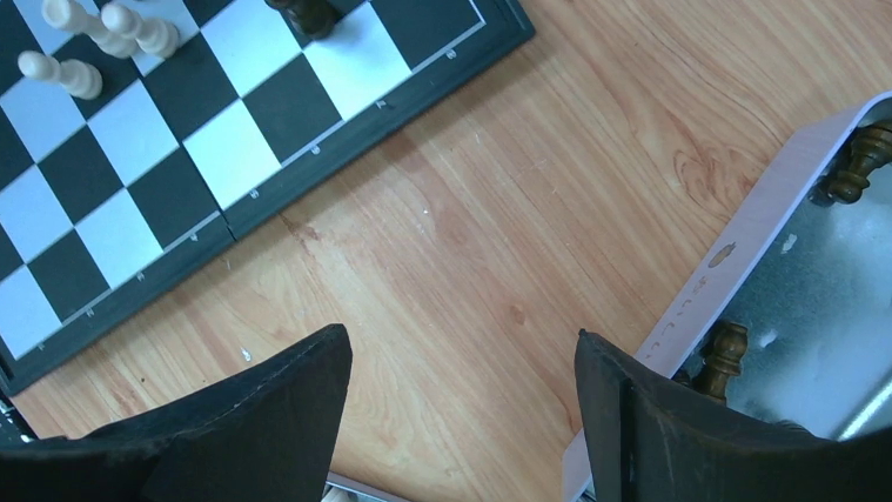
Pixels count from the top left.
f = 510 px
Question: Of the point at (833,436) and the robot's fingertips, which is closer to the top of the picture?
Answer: The robot's fingertips

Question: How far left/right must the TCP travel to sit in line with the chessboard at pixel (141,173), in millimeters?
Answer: Left by 152 millimeters

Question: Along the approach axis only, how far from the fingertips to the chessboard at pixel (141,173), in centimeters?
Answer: 10 centimeters

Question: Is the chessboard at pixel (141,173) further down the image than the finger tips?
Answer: No

